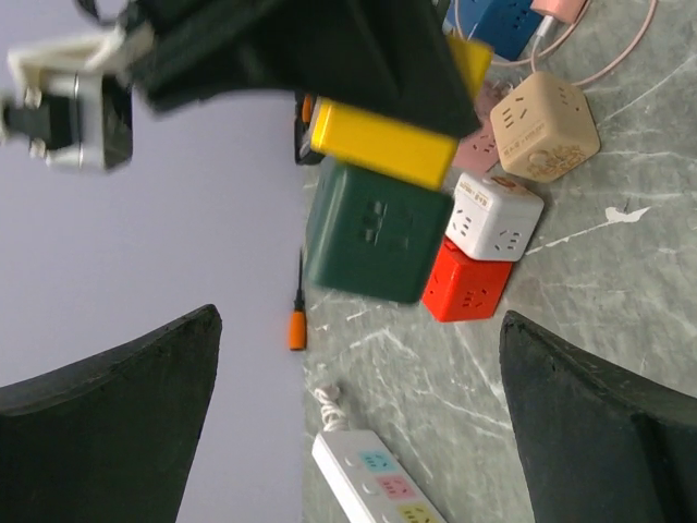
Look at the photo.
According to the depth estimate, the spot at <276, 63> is 0.162m from the camera.
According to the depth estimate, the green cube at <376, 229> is 0.201m from the camera.
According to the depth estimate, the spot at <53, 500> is 0.076m from the camera.
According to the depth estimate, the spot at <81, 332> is 0.665m from the camera.
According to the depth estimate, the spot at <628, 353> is 0.306m from the camera.
